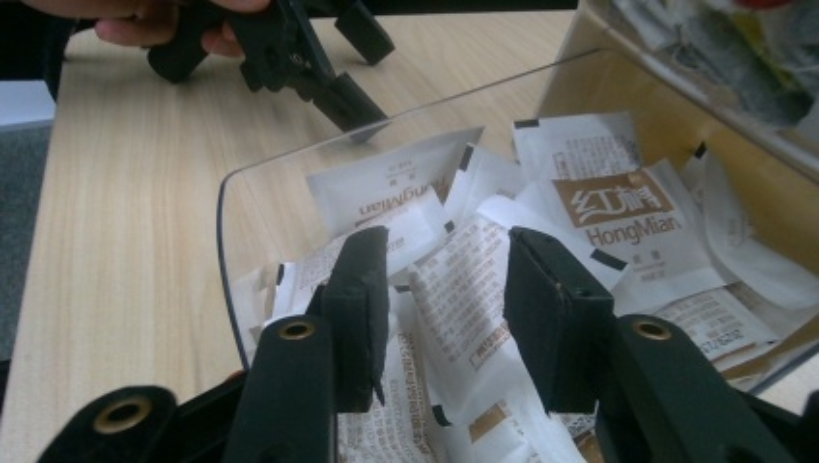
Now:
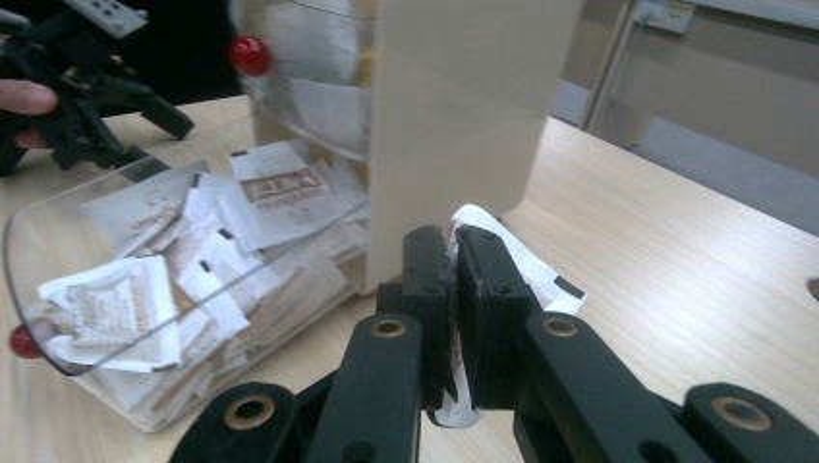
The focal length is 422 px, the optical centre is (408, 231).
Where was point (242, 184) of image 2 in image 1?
[558, 188]
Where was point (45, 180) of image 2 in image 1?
[221, 96]
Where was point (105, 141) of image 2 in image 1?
[316, 63]
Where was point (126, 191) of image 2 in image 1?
[369, 161]
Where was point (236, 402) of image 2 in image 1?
on the gripper
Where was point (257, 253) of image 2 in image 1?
hidden
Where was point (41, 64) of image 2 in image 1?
out of view
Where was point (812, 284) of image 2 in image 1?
out of view
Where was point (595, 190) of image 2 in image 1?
out of view
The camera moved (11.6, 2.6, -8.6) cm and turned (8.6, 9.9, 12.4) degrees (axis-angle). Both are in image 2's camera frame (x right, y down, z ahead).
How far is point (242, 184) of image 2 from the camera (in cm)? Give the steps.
In image 1: (558, 188)
Lens distortion: small
With the camera's turn undone = (558, 188) rotated by (-8.6, -9.9, -12.4) degrees = (474, 230)
Shift in x = 474 − 242 = 232 px
Pixels from centre = 474 − 408 = 66 px
Depth = (focal length × move right − pixels from centre × move ahead) ÷ shift = (422 × 11.6 − 66 × (-8.6)) ÷ 232 = (4895.2 − (-567.6)) ÷ 232 = 5462.8 ÷ 232 = 23.5 cm
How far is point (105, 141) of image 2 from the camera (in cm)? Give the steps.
In image 1: (316, 63)
Lens distortion: small
With the camera's turn undone = (316, 63) rotated by (-8.6, -9.9, -12.4) degrees = (214, 156)
Shift in x = 214 − 105 = 109 px
Pixels from centre = 214 − 408 = -194 px
Depth = (focal length × move right − pixels from centre × move ahead) ÷ shift = (422 × 11.6 − (-194) × (-8.6)) ÷ 109 = (4895.2 − 1668.4) ÷ 109 = 3226.8 ÷ 109 = 29.6 cm
